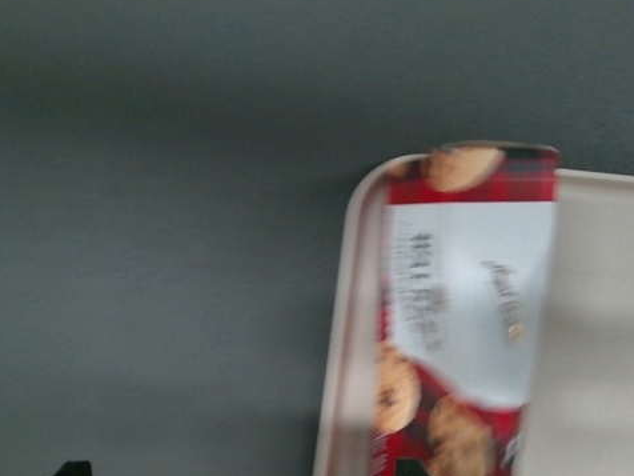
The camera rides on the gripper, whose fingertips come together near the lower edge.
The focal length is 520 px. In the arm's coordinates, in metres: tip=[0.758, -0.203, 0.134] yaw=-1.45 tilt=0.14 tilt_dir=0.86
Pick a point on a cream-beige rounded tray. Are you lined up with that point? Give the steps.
Cream-beige rounded tray: pixel (334, 410)
Spot straight below the gripper: (276, 375)
Gap right in the image ≈ 0.032 m
Gap up in the image ≈ -0.018 m
Image right, in the arm's axes = (cos(yaw), sin(yaw)) = (cos(-1.45), sin(-1.45)) = (0.121, -0.993)
Image up, in the arm's axes = (-sin(yaw), cos(yaw)) = (0.993, 0.121)
Move = gap right × image right + gap up × image up = 0.032 × (0.121, -0.993) + (-0.018) × (0.993, 0.121) = (-0.014, -0.034) m
Target = tip + move = (0.758, -0.203) + (-0.014, -0.034) = (0.744, -0.237) m
Length of the move = √((-0.014)² + (-0.034)²) = 0.037 m
Lined up (within 0.02 m)? 0.037 ≥ 0.02, so no
